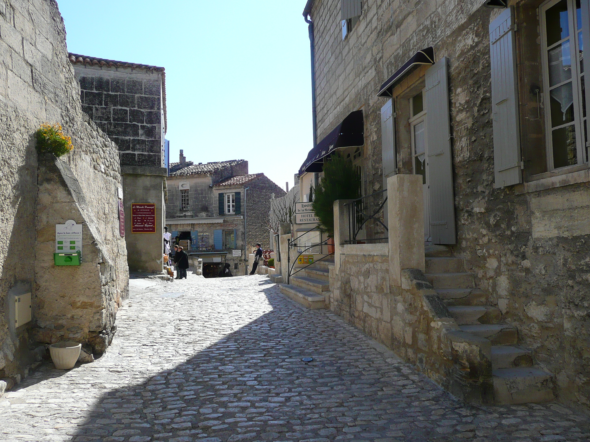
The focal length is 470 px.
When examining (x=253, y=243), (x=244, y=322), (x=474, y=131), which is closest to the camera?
(x=474, y=131)

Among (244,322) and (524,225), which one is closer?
(524,225)

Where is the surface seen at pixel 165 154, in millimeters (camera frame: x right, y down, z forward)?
(-4327, -2217, 15474)

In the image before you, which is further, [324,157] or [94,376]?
[324,157]

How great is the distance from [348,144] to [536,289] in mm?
5194

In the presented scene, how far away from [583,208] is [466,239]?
180cm

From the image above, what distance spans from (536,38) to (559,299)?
241 cm

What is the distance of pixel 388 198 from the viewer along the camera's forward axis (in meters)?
5.39

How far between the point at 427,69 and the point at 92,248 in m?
4.73

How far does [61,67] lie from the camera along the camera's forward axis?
5528 mm

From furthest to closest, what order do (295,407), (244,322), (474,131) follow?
(244,322), (474,131), (295,407)

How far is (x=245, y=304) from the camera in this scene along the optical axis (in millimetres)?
9224

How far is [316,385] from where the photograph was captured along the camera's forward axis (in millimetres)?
4228

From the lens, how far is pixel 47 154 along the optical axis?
484cm

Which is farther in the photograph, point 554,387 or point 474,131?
point 474,131

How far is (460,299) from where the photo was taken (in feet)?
16.0

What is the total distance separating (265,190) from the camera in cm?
3599

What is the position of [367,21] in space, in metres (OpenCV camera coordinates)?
(1.33, -3.66, 8.61)

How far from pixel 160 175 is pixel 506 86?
33.2 ft

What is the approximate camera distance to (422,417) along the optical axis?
3.47 m

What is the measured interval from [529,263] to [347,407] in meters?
2.06

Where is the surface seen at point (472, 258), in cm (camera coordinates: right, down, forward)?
(196, 42, 521)

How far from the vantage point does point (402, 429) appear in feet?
10.7
